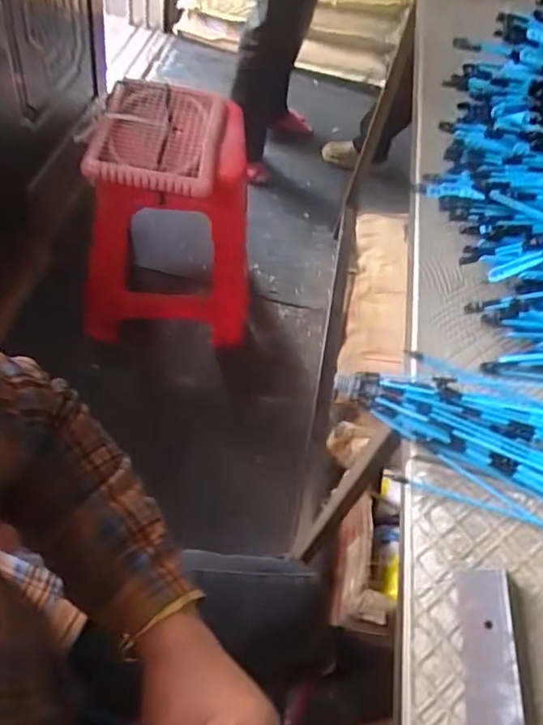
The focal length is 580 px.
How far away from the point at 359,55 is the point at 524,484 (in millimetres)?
2083

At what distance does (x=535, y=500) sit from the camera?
18.64 inches

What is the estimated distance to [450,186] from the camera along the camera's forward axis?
588mm

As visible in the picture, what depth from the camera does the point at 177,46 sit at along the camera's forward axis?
2125 mm

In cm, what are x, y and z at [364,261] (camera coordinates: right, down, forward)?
(24.8, -27.0, 154.2)

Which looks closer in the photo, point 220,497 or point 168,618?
point 168,618

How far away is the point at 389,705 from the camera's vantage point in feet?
3.324

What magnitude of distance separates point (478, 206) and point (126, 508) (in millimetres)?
448

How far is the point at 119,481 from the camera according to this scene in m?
0.399

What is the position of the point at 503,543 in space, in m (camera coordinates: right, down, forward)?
(0.181, 0.141, 0.448)

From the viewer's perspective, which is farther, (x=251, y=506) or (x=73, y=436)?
(x=251, y=506)

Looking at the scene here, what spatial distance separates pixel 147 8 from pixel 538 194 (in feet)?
7.492

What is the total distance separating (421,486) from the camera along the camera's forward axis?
1.492 feet

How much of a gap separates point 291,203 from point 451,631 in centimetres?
156.8

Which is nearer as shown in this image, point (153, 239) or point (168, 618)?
point (168, 618)

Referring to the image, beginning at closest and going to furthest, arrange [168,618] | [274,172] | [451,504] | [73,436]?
[168,618]
[73,436]
[451,504]
[274,172]

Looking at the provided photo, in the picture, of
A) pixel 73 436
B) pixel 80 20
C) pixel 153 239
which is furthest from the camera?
pixel 80 20

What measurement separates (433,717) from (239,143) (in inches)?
44.28

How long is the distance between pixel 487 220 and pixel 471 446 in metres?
0.240

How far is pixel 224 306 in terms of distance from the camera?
1379 millimetres

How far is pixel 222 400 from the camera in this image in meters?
1.399

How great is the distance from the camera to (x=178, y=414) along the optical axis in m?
1.419

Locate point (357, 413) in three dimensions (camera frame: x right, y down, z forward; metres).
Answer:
(0.200, 0.120, 1.347)
